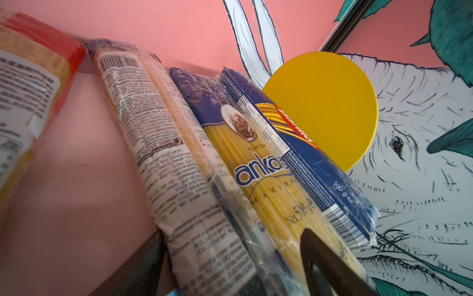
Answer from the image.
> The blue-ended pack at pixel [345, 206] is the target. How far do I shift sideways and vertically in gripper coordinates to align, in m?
Go 0.113 m right and 0.039 m down.
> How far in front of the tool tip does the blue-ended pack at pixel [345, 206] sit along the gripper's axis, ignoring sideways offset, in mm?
About 59 mm.
